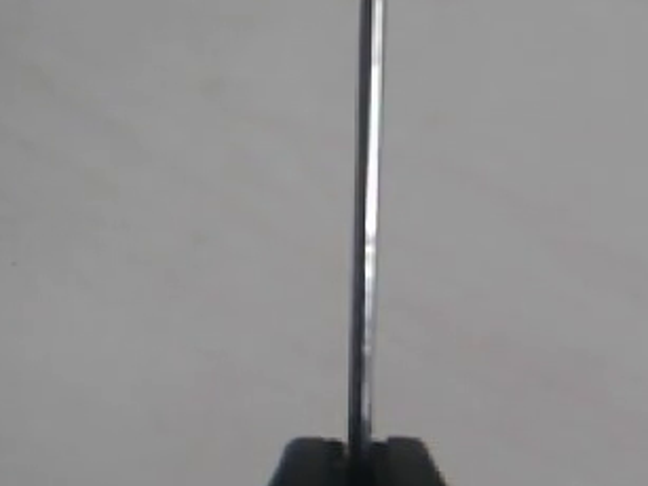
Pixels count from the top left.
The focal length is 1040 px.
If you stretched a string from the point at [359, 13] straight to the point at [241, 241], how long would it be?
6.2 cm.

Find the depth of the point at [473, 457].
25.2 cm.

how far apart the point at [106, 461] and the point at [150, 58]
10.2 cm.

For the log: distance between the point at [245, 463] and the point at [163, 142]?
8.2 cm.

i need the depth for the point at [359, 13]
24.3 cm.

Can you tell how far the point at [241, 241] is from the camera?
25.5 cm.

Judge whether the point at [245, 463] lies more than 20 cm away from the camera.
Yes.

